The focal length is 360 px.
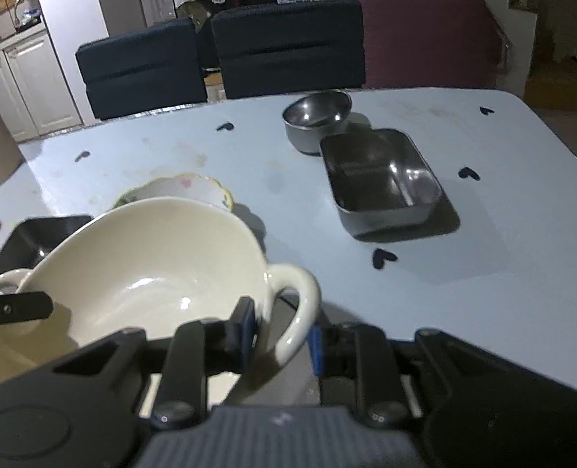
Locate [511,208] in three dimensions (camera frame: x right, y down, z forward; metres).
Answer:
(0.246, -0.027, 0.344)

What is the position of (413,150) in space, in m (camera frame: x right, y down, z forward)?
(0.131, -0.087, 0.356)

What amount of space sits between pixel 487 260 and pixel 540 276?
59 millimetres

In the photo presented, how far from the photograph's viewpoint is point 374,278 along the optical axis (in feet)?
1.009

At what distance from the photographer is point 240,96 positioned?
919 mm

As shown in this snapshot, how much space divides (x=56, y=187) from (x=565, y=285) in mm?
666

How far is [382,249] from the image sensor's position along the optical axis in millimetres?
329

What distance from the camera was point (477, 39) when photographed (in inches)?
62.19

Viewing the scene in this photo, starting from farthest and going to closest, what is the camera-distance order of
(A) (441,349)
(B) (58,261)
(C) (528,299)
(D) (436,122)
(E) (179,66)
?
1. (E) (179,66)
2. (D) (436,122)
3. (C) (528,299)
4. (B) (58,261)
5. (A) (441,349)

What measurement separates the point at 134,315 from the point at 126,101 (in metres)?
0.959

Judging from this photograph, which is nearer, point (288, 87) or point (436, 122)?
point (436, 122)

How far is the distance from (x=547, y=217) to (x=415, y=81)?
1.643m

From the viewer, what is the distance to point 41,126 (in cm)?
218.8

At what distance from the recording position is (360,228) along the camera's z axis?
32.3 centimetres

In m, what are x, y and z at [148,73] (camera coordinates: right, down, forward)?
(-0.387, -0.444, 0.880)

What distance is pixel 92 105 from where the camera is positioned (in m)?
0.951

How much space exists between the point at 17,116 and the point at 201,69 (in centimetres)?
224.2

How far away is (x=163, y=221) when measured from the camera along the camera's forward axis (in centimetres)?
19.2

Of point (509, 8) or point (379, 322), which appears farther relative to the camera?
point (509, 8)

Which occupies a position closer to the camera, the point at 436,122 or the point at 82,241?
the point at 82,241

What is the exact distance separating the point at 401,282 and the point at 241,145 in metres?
0.292

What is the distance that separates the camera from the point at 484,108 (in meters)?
0.498

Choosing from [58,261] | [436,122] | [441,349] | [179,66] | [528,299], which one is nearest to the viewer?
[441,349]
